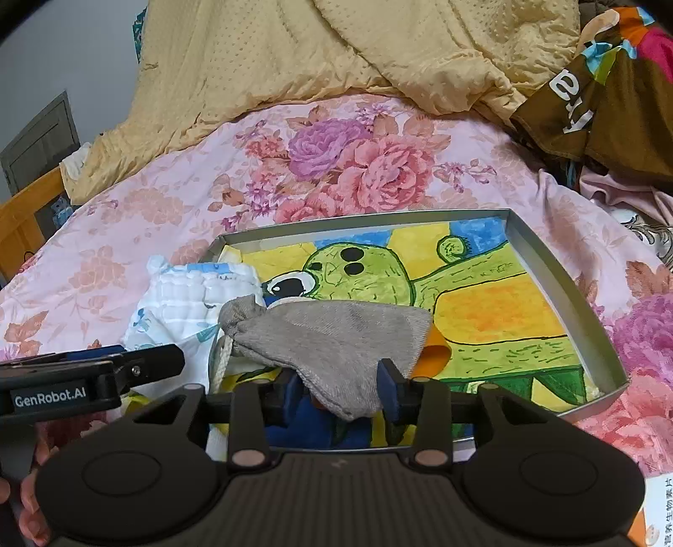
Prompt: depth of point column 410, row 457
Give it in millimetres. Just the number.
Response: 56

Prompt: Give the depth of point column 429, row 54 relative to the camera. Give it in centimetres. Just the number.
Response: 43.7

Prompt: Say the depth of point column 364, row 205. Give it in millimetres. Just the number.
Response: 413

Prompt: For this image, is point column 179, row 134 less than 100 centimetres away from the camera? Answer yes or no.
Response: Yes

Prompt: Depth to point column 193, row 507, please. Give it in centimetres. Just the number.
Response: 3.9

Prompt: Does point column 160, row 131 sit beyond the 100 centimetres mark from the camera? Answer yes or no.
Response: No

